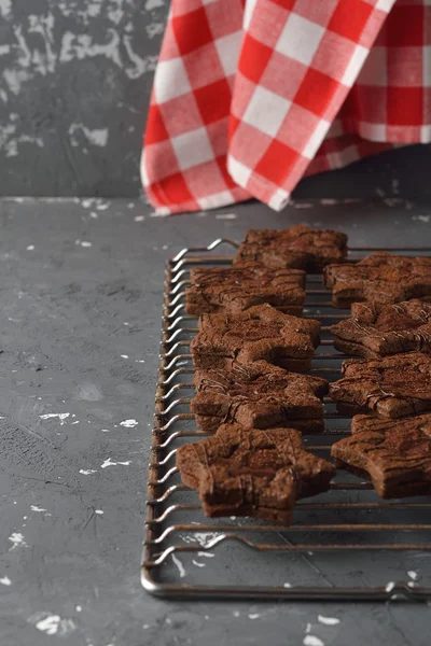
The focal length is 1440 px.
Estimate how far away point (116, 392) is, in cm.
80.3
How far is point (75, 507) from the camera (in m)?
0.703
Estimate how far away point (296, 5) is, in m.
0.935
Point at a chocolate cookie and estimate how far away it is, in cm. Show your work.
Position in the image: (252, 472)
Endpoints: (178, 467), (332, 476)
Size in pixels = sqrt((332 - 178)^2 + (476 - 467)^2) = 154 px
Physical size: about 7.3 cm
Depth = focal length * physical size / size in pixels = 1440 * 7.3 / 154 = 68.3 cm
